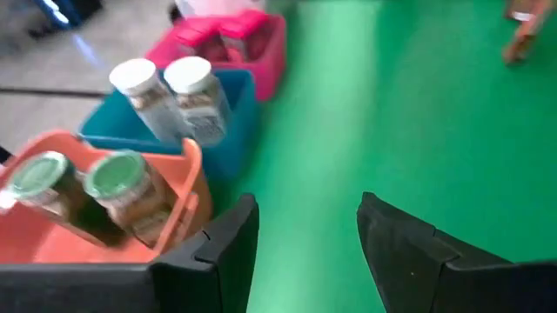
**To remove the part of the orange bin at pixel (37, 242) from the shot by discarding one half, left or right, which half goes?**
Left.

**Would a small pan to the left move the orange bin at pixel (37, 242) closer to the edge of the picture?**
No.

**If someone wants the gripper to touch the white-capped jar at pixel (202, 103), which way, right or left, should they move it in the camera's view?**
Left.

